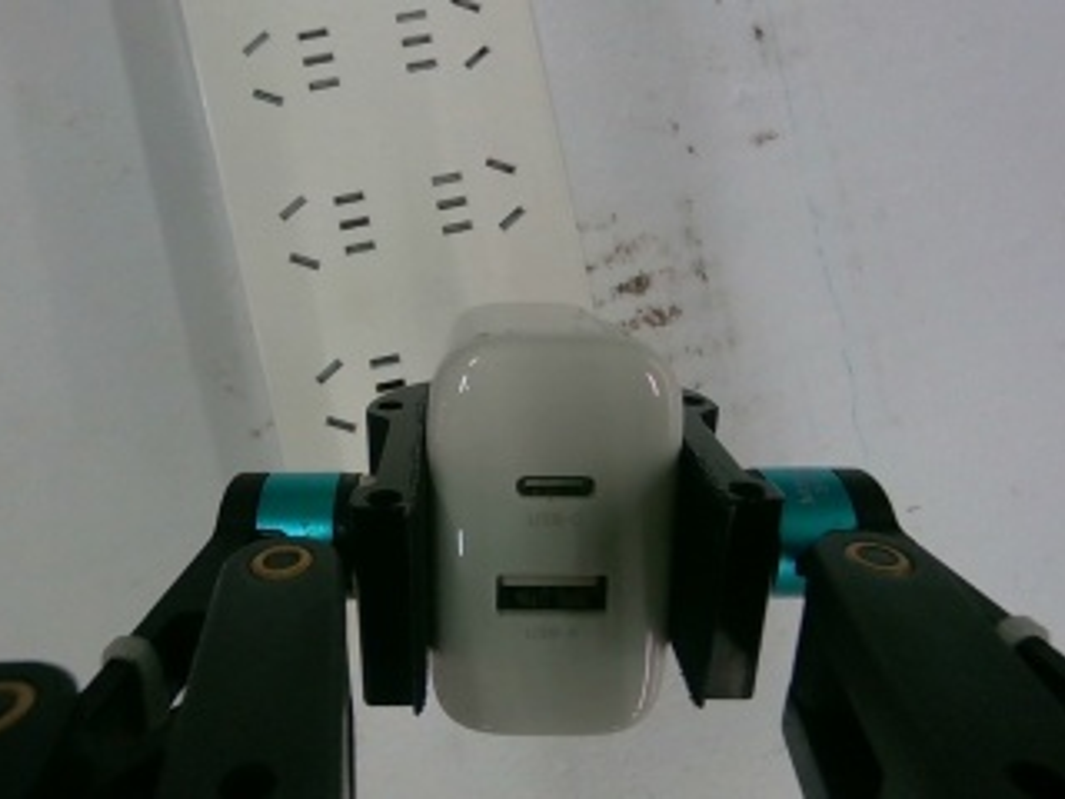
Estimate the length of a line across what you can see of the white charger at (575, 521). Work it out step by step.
Actual size ≈ 2.8 cm
Edges: (437, 521), (670, 521)
Size in the image = 670 − 437 = 233 px
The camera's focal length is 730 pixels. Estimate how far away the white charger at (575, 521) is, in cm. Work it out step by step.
Depth = focal length × actual size / size in the image = 730 × 2.8 / 233 = 8.8 cm
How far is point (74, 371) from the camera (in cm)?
20.6
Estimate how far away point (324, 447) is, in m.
0.183
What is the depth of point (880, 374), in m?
0.223
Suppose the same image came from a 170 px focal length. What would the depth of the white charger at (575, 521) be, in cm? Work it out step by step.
Depth = focal length × actual size / size in the image = 170 × 2.8 / 233 = 2.0 cm
